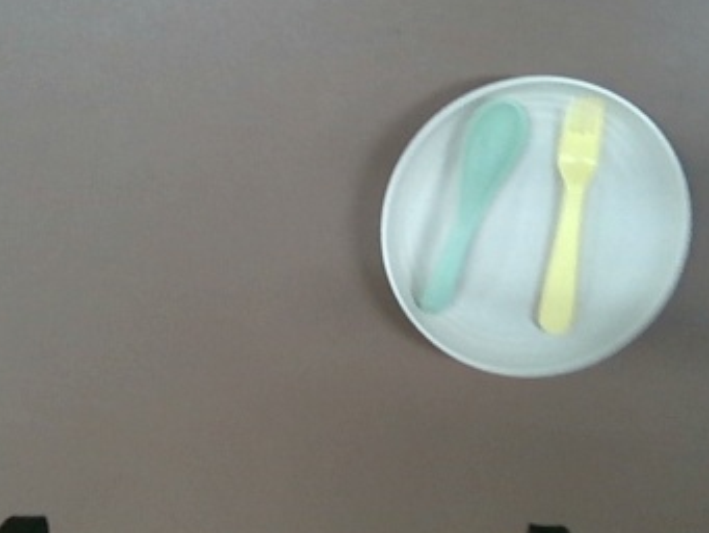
How much is the distance from pixel (223, 342) to the pale round plate at (520, 323)?
21.1 cm

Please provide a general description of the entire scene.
A pale round plate rests on a plain brownish-grey surface, with a green spoon and a yellow fork lying on it. The rest of the surface is empty. Two small dark shapes, probably the tips of a gripper, are visible along the bottom edge.

distance camera the yellow fork at (568, 242)
54.6 cm

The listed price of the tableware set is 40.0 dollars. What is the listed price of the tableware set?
40.0 dollars

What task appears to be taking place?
The task appears to involve placing cutlery on a plate or removing it.

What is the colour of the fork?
Pale yellow

